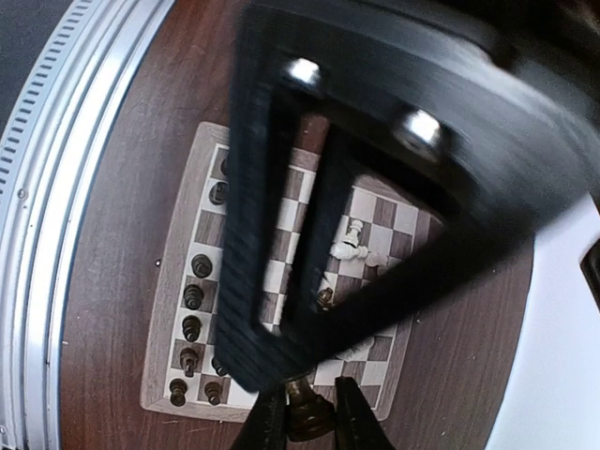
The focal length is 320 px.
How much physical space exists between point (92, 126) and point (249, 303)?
0.311 m

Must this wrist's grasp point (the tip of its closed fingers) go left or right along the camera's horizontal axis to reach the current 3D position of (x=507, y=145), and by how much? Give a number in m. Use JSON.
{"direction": "right", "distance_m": 0.023}

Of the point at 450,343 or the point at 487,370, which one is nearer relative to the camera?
the point at 450,343

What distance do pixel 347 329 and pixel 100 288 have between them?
11.67 inches

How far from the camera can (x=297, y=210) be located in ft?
1.027

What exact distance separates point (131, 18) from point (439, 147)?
1.302 feet

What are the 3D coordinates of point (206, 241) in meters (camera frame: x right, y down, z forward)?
(-0.089, 0.017, 0.281)

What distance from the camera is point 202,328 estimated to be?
27.4 centimetres

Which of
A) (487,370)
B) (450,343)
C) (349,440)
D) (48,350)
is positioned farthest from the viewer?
(487,370)

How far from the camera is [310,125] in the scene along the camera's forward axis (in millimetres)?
353

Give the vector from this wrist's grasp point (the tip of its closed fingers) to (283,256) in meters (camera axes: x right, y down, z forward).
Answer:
(-0.022, -0.022, 0.214)

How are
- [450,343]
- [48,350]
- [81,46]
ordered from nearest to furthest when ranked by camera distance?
[48,350] < [81,46] < [450,343]

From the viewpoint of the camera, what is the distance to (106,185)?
0.270 meters

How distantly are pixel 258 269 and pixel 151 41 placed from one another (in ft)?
1.153

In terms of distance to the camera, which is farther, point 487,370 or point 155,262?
point 487,370

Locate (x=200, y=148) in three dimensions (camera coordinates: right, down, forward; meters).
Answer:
(-0.098, -0.069, 0.283)

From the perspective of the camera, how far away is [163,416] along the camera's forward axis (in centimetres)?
27.1

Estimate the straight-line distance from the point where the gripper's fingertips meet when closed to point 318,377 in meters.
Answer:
0.242

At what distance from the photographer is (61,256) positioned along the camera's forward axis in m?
0.248

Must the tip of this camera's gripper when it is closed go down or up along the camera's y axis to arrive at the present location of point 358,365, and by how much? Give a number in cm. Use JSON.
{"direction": "down", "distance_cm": 10.4}

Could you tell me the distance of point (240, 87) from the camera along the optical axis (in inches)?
2.10

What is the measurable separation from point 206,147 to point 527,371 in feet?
2.159

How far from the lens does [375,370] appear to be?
0.336 metres

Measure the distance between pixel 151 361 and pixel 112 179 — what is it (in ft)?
0.585

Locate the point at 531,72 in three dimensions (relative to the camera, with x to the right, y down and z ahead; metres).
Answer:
(0.029, -0.019, 0.031)

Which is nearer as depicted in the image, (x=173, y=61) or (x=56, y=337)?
(x=56, y=337)

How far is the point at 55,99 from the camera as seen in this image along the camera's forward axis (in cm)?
24.7
